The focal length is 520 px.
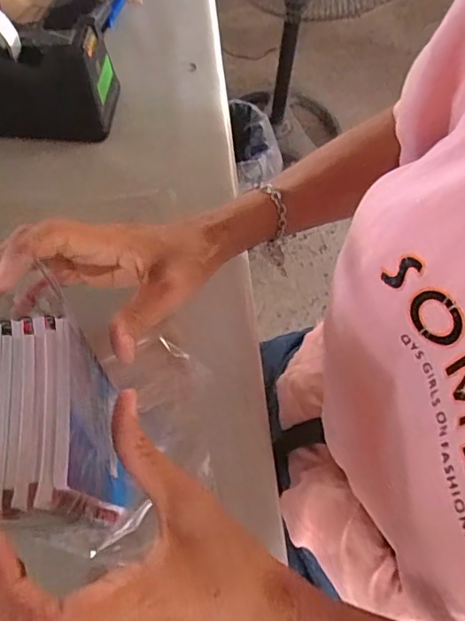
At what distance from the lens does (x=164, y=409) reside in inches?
14.95

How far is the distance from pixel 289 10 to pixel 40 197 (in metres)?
0.789

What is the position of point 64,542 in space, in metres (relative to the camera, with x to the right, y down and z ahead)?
(-0.081, 0.107, 0.246)

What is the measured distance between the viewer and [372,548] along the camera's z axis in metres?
0.373

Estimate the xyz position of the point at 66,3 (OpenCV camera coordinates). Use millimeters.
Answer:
(-178, -330, 509)

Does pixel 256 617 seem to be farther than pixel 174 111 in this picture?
No

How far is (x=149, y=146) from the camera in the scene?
471mm

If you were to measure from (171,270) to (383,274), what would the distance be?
118mm

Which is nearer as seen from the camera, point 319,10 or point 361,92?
point 319,10

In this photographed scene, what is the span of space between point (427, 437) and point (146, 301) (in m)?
0.156

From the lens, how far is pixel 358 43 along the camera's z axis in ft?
4.881

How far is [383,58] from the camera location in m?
1.534

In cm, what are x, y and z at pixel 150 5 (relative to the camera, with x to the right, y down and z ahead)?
(-9.4, -34.4, 54.7)

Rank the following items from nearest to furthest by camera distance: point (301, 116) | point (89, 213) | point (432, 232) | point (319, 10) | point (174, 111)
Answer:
point (432, 232), point (89, 213), point (174, 111), point (319, 10), point (301, 116)

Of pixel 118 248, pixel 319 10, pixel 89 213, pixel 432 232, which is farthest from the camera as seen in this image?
pixel 319 10

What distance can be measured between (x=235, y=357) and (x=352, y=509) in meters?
0.126

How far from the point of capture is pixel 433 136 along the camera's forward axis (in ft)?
1.100

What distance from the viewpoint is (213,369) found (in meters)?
0.395

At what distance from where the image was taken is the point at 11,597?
19.0 cm

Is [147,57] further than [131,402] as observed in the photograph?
Yes

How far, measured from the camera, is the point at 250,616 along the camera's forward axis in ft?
0.842

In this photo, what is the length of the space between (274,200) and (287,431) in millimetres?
195

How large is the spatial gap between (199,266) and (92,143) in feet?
0.726
